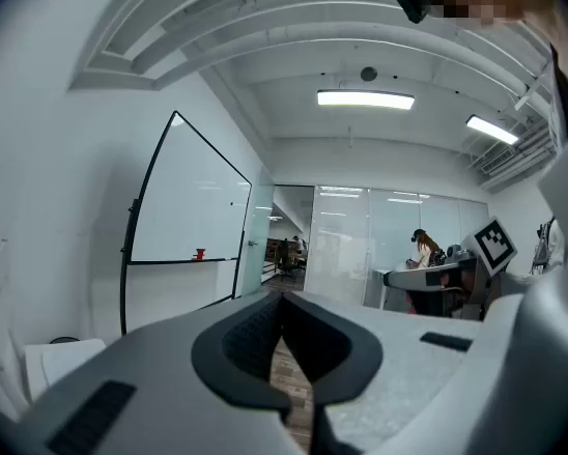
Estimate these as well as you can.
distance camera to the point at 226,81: 1.54 m
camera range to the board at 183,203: 0.92 m
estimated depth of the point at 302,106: 2.34 m
